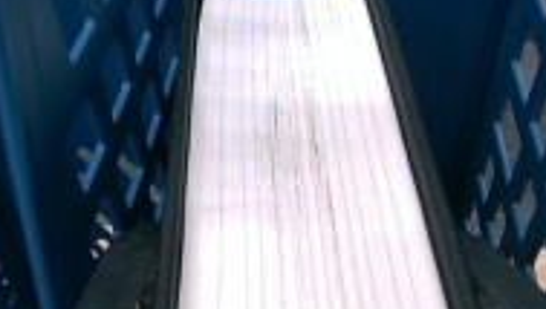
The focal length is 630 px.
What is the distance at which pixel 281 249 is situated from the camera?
8.6cm

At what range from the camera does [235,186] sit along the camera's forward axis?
0.094 metres

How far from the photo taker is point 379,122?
4.07 inches

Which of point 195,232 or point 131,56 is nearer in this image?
point 195,232

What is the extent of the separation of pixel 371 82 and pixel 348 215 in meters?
0.032

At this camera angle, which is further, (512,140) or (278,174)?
(512,140)

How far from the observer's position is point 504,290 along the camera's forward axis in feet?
0.260

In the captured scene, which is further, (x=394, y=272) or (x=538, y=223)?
(x=538, y=223)

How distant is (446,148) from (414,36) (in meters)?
0.038

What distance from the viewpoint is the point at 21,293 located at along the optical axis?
0.800 feet

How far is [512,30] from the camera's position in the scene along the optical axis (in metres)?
0.155

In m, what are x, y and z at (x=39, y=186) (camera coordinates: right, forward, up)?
(-0.031, 0.082, -0.004)

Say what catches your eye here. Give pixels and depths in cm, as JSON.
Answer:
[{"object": "dark book", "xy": [307, 244], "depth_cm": 8.7}]

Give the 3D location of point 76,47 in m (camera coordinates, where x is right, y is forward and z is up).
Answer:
(-0.030, 0.097, 0.016)

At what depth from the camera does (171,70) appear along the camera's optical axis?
0.152m

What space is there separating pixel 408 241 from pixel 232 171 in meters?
0.028

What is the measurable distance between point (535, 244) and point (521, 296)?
38 mm

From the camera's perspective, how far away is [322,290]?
0.082 m
